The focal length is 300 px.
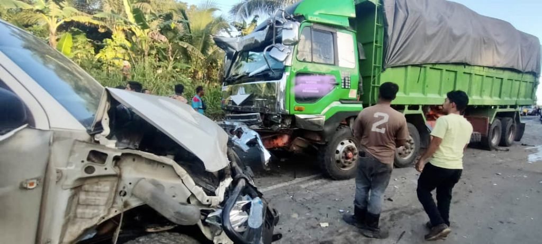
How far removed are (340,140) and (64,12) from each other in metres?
10.3

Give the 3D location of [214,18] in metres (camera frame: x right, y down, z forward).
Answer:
(-2.24, -4.07, 11.73)

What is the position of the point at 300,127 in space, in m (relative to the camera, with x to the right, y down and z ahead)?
(0.44, 0.07, 4.43)

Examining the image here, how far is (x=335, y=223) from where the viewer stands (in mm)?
3494

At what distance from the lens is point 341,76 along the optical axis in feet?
15.7

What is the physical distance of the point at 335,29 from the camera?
4805mm

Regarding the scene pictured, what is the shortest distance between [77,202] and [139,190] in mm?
299

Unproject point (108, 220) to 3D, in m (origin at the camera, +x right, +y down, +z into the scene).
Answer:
(-0.95, 0.57, 1.74)

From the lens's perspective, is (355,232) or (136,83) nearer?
(355,232)

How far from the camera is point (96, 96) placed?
7.35ft

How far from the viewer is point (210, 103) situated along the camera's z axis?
974 centimetres

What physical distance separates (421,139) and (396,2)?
2840 millimetres

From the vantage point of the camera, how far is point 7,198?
1.34 metres

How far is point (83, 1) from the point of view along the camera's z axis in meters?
13.3

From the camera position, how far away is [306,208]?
3.87 m

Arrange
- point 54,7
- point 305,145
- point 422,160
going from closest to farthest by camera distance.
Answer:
1. point 422,160
2. point 305,145
3. point 54,7

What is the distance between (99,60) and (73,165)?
1001 cm

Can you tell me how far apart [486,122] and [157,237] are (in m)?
8.58

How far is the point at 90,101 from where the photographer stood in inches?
81.3

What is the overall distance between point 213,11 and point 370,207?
10635 millimetres

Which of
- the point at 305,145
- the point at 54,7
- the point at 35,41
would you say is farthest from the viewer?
the point at 54,7

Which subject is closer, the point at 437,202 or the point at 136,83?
the point at 437,202

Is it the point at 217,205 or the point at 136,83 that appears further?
the point at 136,83
